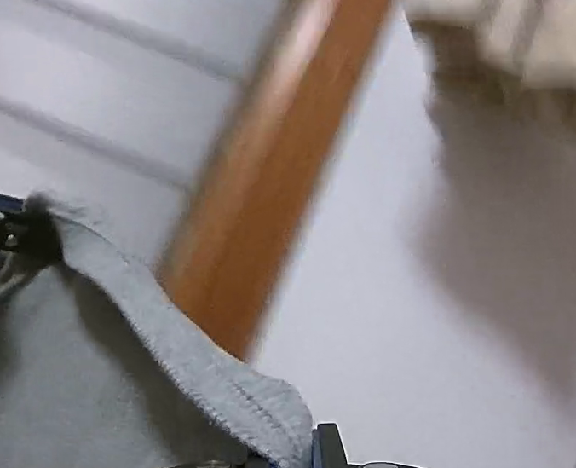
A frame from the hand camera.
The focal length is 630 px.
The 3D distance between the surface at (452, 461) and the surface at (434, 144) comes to 0.276 meters.
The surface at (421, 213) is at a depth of 0.539 meters.
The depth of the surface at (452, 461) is 0.498 meters.
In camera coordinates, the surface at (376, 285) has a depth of 0.527 meters.
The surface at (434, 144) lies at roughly 0.552 meters from the camera.
